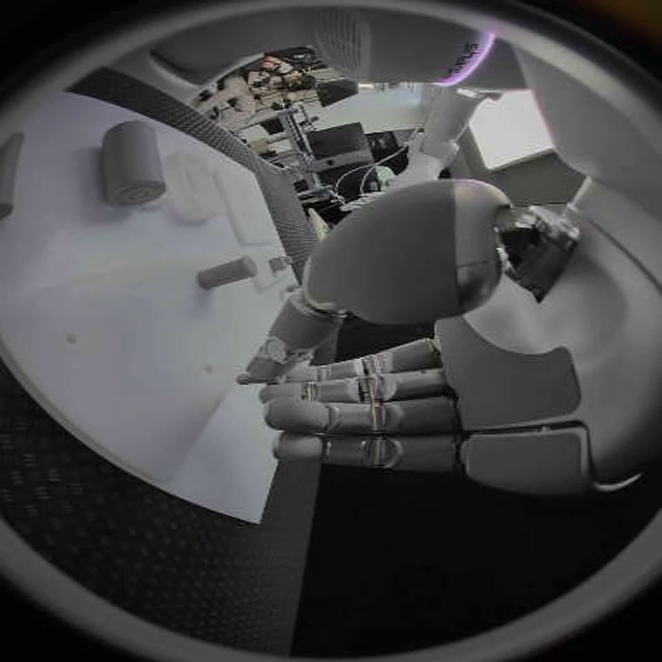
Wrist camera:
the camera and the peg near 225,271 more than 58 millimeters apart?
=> yes
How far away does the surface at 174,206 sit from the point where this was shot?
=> 120 millimeters
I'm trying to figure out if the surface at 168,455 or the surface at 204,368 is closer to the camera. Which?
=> the surface at 168,455
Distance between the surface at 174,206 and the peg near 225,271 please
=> 83 millimeters
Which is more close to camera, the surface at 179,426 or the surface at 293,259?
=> the surface at 179,426
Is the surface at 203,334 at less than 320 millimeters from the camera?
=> yes
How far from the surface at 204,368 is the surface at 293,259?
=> 354 millimeters
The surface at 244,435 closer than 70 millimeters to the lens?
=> no
